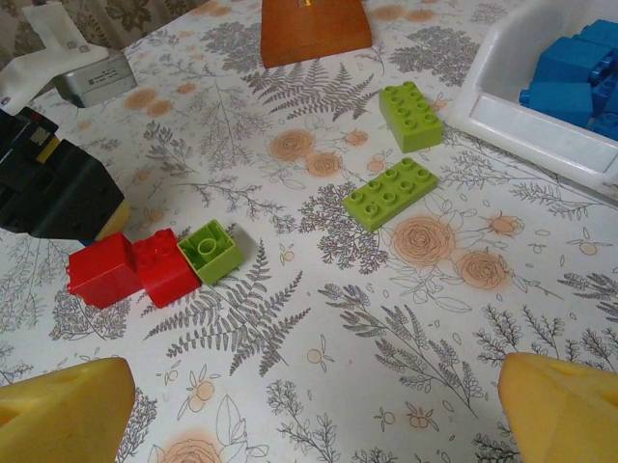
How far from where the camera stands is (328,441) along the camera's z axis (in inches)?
7.56

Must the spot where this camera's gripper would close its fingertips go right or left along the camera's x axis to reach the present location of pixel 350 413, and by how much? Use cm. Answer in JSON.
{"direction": "right", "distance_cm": 1.9}

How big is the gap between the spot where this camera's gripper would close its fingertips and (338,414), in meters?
0.123

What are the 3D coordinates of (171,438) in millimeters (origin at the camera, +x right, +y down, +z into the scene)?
(-78, 115, 206)

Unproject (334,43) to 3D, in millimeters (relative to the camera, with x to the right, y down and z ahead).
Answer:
(24, -201, 401)

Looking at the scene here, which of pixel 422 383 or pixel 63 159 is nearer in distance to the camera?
pixel 422 383

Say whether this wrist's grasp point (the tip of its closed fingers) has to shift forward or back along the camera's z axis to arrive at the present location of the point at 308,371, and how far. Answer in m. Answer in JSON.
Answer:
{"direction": "forward", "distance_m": 0.122}

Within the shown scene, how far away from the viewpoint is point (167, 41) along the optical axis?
0.506 metres

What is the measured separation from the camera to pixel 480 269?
23.3cm

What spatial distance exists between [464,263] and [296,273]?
10.8cm

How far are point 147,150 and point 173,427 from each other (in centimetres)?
26.1

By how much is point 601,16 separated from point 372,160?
0.221 meters

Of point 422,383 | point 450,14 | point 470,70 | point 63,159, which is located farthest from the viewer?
point 450,14

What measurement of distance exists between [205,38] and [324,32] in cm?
18.1

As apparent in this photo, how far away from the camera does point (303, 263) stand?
0.259 meters

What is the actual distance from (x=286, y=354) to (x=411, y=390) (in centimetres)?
7.3

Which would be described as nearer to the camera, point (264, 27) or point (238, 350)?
point (238, 350)

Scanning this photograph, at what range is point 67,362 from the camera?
246mm

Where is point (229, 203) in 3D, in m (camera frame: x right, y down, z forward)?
(-0.067, -0.023, 0.306)

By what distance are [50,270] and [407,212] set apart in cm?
28.2

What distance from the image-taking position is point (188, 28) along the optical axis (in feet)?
1.705

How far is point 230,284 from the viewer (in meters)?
0.260

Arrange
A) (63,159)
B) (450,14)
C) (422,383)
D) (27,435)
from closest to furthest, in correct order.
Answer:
(27,435) → (422,383) → (63,159) → (450,14)

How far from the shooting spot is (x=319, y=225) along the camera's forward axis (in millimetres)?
276

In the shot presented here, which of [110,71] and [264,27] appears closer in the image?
[110,71]

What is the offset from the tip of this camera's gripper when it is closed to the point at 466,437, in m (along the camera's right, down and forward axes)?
(0.075, 0.065, 0.089)

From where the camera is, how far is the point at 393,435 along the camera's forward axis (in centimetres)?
18.8
